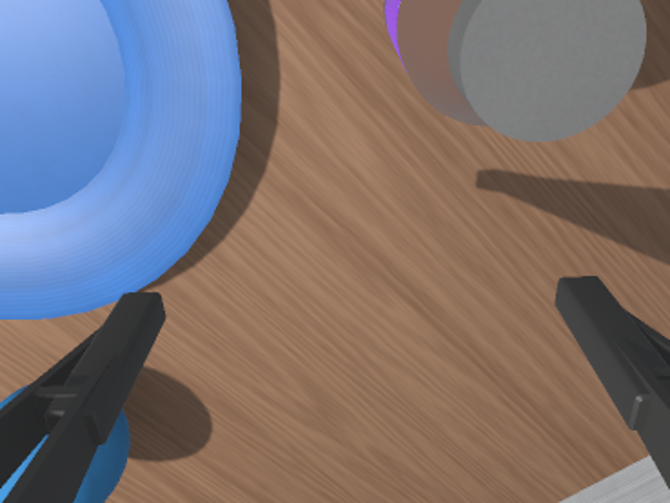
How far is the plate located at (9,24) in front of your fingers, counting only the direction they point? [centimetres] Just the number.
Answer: 11
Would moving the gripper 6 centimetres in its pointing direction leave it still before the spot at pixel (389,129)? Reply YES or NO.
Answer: YES
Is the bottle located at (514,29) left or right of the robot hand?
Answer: right
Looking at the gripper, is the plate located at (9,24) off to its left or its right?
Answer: left
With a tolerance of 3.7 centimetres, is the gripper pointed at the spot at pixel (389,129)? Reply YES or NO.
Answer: YES
